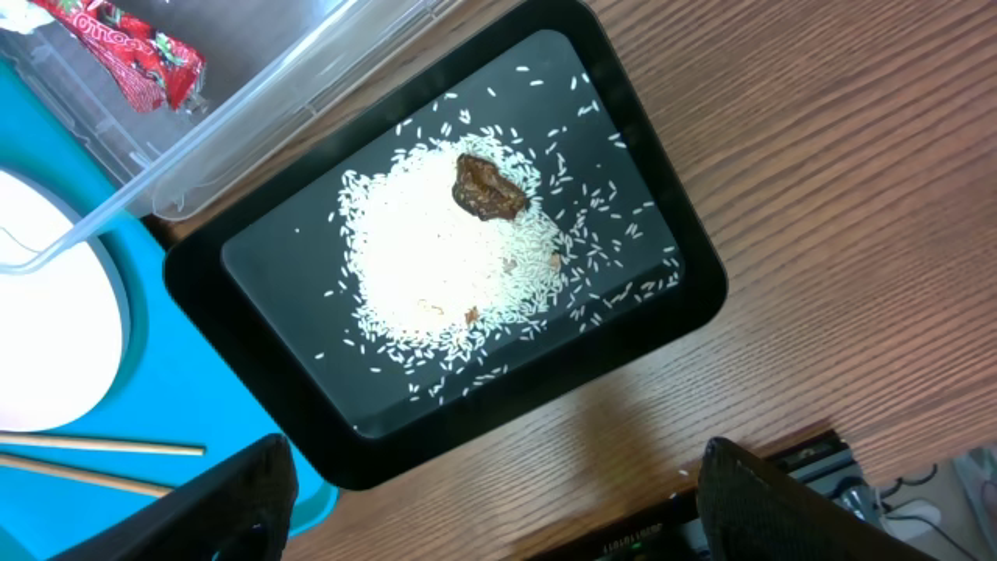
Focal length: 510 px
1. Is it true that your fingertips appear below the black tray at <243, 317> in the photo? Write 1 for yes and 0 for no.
1.
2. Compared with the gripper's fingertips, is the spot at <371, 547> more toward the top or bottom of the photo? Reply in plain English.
The spot at <371, 547> is nearer the bottom of the photo than the gripper's fingertips.
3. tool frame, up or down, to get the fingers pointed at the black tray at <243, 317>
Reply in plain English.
In the gripper's frame, the vertical direction toward the black tray at <243, 317> is down.
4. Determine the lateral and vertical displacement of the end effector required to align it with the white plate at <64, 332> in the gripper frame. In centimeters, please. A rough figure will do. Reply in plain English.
In the gripper's frame, pointing the fingers straight at the white plate at <64, 332> calls for a shift of 29 cm left and 10 cm down.
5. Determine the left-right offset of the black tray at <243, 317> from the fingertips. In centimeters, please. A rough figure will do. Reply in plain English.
The left/right gap between the gripper fingers and the black tray at <243, 317> measures 16 cm left.
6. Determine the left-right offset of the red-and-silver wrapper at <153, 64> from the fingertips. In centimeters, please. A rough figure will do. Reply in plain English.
The left/right gap between the gripper fingers and the red-and-silver wrapper at <153, 64> measures 16 cm left.
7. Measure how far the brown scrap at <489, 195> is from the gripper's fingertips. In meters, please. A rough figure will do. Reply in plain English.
The gap between the jaw tips and the brown scrap at <489, 195> is about 0.21 m.
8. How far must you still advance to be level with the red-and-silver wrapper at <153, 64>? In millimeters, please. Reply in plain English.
Measured along the approach axis, the fingertips are short of the red-and-silver wrapper at <153, 64> by 182 mm.
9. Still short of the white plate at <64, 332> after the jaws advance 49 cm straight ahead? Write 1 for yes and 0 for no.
0
